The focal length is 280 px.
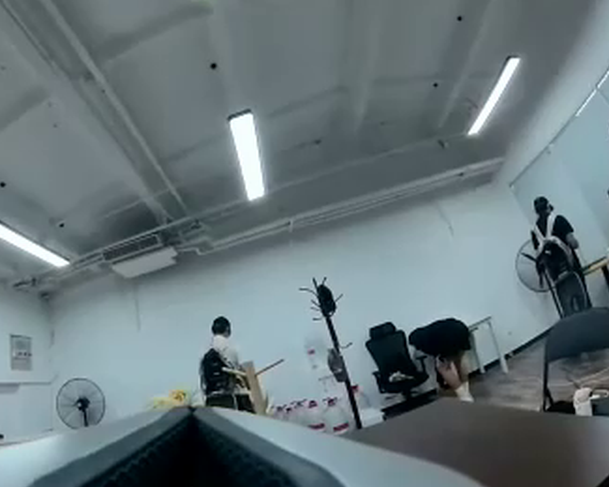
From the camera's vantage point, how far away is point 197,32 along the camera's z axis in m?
1.958

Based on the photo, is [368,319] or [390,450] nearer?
[390,450]

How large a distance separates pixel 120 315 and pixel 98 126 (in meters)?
2.754

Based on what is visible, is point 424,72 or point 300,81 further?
point 424,72

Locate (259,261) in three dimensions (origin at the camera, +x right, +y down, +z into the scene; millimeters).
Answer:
(-607, 246, 3902)

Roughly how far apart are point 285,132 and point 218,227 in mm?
1573

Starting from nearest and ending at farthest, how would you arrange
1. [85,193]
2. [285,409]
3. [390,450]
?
[390,450] < [85,193] < [285,409]

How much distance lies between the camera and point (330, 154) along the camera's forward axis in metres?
4.253

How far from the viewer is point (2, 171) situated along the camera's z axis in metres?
1.630

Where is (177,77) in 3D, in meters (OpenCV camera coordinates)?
(-1.032, -1.535, 2.181)

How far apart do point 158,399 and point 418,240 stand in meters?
4.061

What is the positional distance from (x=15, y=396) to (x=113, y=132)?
11.759 feet

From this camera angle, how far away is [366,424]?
96.61 inches

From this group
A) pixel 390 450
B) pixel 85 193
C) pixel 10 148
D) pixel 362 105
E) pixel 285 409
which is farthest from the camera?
pixel 362 105

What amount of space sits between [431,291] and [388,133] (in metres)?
2.330

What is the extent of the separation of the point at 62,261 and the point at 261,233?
2.471 metres

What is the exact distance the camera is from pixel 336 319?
363.7 centimetres

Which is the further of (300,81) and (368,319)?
(368,319)

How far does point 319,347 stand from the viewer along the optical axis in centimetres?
344.0

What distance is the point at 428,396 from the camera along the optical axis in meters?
3.192

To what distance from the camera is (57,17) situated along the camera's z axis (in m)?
1.102

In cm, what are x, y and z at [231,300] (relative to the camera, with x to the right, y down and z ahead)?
(-94.5, 76.8, 364.4)

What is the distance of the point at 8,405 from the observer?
6.028 feet
